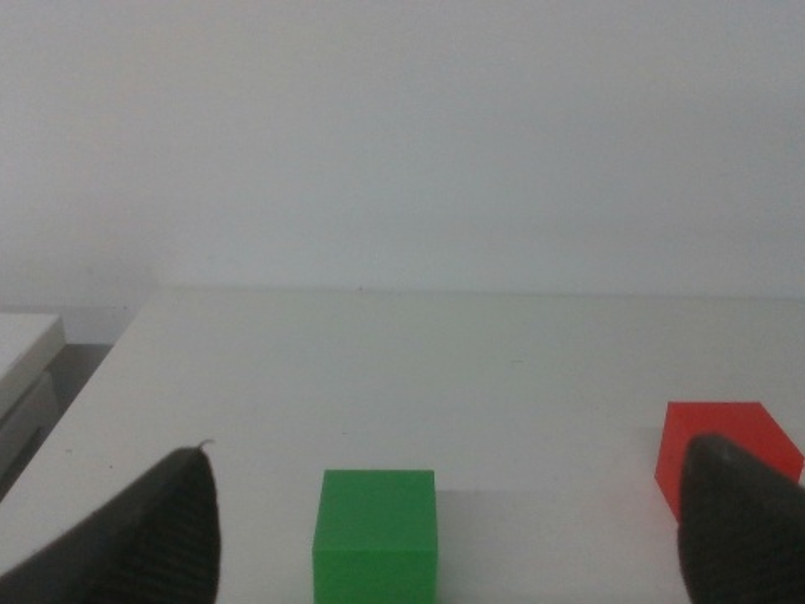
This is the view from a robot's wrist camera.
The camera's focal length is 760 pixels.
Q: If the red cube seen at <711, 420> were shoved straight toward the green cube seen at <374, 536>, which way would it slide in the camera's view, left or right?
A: left
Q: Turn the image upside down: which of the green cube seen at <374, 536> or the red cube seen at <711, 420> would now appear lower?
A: the red cube
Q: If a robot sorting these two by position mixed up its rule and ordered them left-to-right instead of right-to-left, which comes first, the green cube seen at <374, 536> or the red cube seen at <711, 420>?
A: the green cube
